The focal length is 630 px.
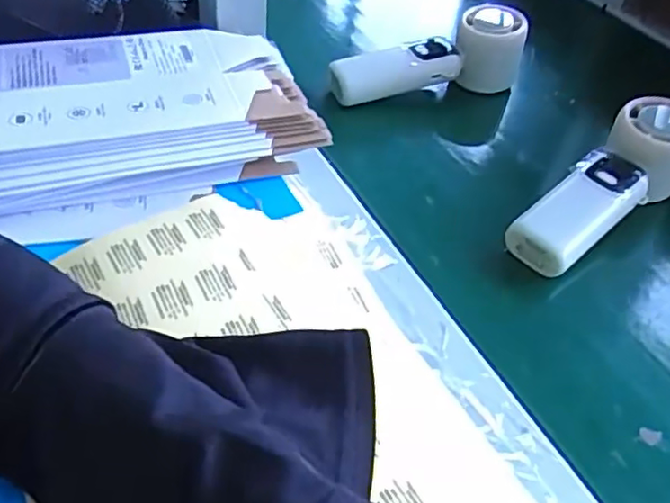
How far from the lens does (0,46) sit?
40.5cm

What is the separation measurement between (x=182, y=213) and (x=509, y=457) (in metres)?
0.21

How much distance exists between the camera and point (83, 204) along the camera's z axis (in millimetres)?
375

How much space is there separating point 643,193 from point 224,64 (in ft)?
0.96

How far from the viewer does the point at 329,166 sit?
17.33 inches

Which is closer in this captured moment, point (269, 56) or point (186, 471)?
point (186, 471)

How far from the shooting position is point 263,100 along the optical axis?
410mm

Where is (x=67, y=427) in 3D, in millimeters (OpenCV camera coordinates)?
(-94, 62, 224)

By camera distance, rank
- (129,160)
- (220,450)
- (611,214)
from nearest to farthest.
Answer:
(220,450) → (129,160) → (611,214)

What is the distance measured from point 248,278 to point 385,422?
0.334 feet

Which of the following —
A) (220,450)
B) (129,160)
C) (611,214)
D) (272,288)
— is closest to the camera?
(220,450)

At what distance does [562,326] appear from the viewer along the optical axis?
390mm

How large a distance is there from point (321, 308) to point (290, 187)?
114 millimetres

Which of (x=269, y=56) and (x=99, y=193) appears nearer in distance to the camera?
(x=99, y=193)

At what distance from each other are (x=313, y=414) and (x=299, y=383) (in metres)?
0.02

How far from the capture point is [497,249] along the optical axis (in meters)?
0.42

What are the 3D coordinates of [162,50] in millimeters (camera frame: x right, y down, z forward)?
(-120, -139, 431)

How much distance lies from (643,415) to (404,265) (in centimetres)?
15.1

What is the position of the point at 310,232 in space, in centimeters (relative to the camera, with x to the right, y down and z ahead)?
(-1.4, -1.1, 37.6)

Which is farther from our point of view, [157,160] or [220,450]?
[157,160]

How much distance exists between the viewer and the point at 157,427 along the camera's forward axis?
0.21 meters

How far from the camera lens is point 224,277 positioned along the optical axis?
1.078 feet

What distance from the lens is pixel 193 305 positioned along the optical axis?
12.45 inches
